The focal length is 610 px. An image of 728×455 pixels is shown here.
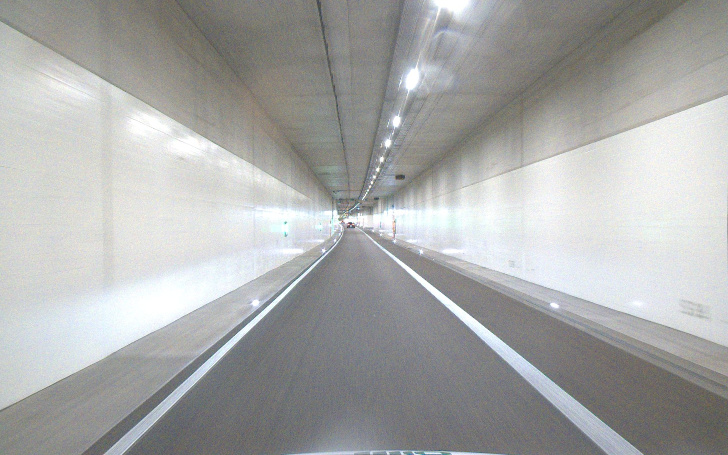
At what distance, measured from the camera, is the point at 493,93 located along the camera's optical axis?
16889mm

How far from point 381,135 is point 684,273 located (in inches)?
633

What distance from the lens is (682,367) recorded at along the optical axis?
6919mm

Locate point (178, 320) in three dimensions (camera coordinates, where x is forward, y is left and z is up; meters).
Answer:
(9.65, 3.02, -1.45)

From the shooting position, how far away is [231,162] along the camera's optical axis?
13840 mm

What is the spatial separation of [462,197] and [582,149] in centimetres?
1433

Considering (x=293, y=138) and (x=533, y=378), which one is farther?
(x=293, y=138)

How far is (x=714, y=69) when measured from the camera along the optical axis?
7.94m

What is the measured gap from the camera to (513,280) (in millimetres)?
17313

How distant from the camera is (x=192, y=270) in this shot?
1053 cm

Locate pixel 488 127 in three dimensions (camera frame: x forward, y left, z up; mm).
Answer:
(21516, -4155, 3231)

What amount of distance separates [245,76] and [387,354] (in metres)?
9.24

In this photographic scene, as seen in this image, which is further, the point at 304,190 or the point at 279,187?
the point at 304,190

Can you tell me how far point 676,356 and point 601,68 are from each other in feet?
20.3

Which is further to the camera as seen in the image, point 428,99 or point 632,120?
point 428,99

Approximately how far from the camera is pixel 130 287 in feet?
24.9

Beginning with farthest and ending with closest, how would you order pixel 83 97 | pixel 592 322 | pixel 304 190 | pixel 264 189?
pixel 304 190, pixel 264 189, pixel 592 322, pixel 83 97

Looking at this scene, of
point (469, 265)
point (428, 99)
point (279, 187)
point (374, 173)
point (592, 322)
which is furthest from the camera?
point (374, 173)

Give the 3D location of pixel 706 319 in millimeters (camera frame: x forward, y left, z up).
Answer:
(8222, -4520, -1228)

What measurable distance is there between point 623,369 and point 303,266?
16.7m

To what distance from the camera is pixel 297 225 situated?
29.0 metres

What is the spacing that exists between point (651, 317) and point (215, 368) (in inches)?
272

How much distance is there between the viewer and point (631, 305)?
414 inches
